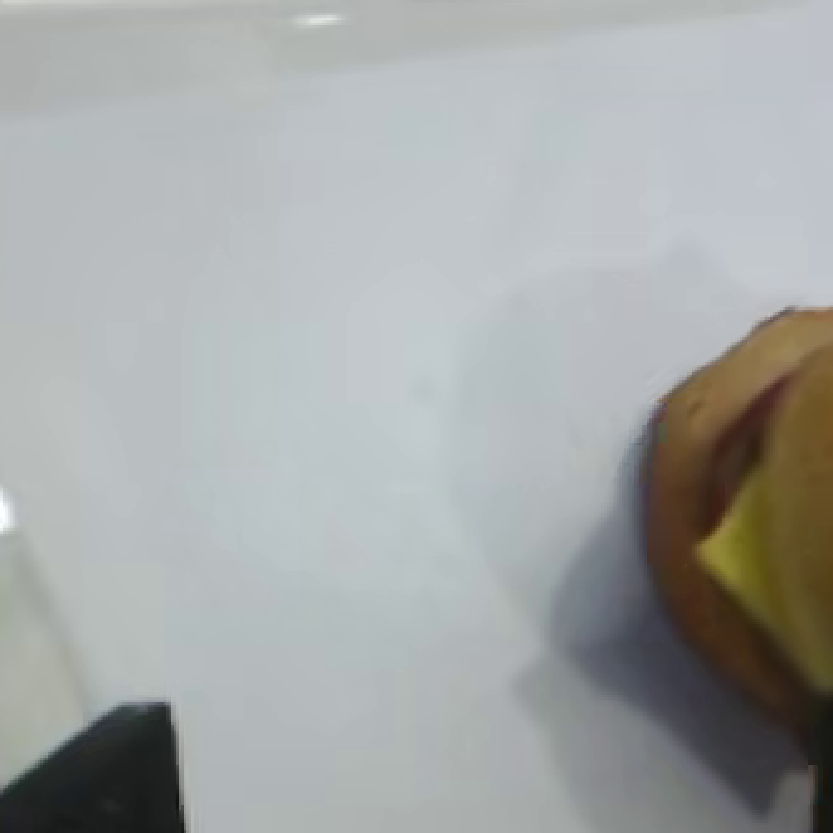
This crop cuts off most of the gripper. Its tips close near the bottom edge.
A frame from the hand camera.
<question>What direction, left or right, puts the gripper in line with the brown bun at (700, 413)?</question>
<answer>Right</answer>
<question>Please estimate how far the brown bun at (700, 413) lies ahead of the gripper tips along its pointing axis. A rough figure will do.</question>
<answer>5 inches</answer>
